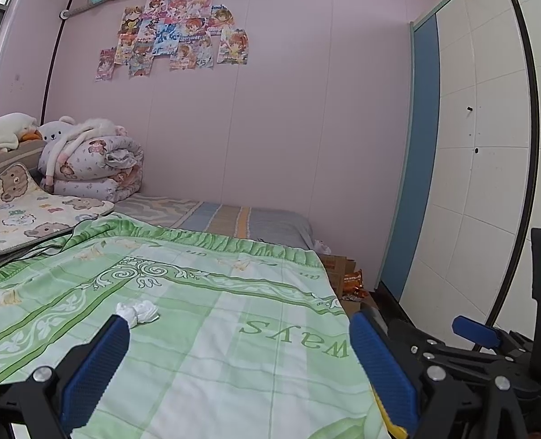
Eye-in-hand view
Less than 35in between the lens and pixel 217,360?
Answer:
yes
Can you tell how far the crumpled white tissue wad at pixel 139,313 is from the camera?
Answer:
roughly 17.5in
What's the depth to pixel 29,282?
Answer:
roughly 17.8in
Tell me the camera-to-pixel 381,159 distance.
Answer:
roughly 69.2in
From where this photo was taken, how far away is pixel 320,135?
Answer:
roughly 68.9in
